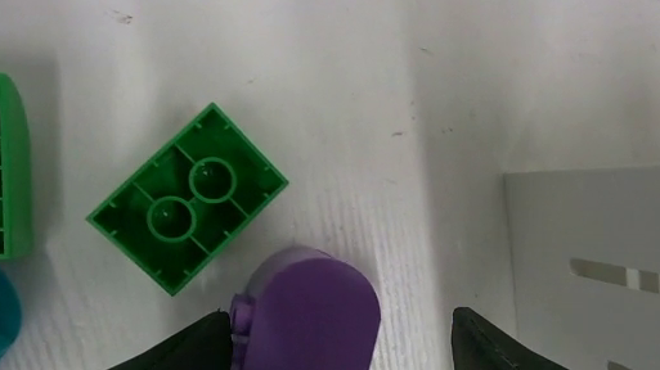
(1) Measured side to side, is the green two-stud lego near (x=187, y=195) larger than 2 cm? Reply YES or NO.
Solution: YES
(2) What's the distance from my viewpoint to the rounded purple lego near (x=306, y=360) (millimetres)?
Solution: 145 mm
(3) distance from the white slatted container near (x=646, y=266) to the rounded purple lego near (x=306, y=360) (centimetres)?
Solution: 9.7 cm
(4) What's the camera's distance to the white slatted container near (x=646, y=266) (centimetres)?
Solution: 13.8 cm
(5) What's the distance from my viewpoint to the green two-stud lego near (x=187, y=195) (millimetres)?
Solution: 148 mm
